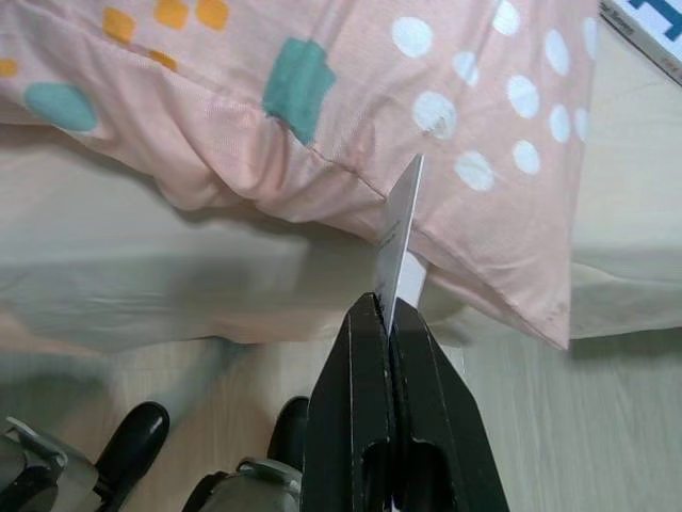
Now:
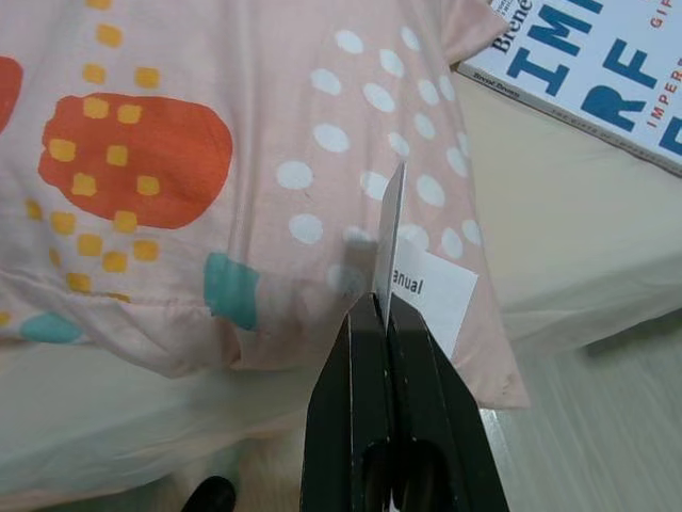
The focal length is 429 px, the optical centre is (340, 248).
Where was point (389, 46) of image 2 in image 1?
out of view
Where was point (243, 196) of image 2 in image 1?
out of view
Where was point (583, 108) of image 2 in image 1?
out of view
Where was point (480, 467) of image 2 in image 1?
on the gripper
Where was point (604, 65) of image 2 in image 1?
out of view
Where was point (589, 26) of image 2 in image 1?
out of view
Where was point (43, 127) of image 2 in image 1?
out of view
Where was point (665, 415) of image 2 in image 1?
[624, 425]
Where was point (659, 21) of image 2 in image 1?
out of view
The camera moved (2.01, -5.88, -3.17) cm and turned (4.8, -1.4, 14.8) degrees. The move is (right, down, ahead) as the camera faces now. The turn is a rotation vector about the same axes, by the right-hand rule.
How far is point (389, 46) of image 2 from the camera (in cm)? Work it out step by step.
Match in image 1: out of view, so can't triangulate
Depth by eye ≈ 21.5 cm
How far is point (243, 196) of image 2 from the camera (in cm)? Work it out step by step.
Match in image 1: out of view, so can't triangulate
Depth by eye ≈ 18.4 cm
